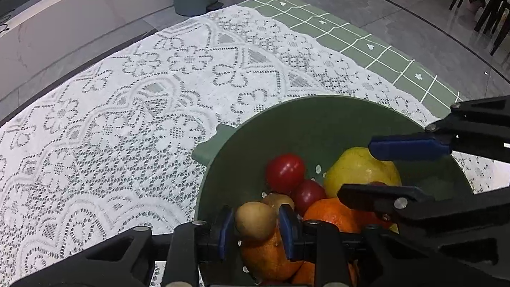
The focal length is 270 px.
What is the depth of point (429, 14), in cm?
165.6
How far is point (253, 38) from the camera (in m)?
0.398
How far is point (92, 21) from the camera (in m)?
1.081
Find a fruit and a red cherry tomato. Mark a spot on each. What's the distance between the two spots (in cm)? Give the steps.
Fruit: pixel (357, 167), depth ≈ 18.7 cm
Red cherry tomato: pixel (285, 170), depth ≈ 20.6 cm
Difference across the image ≈ 5.2 cm
Depth difference = 20.6 - 18.7 = 1.9 cm
Total distance = sqrt(difference across the image^2 + depth difference^2) = sqrt(5.2^2 + 1.9^2) = 5.5 cm
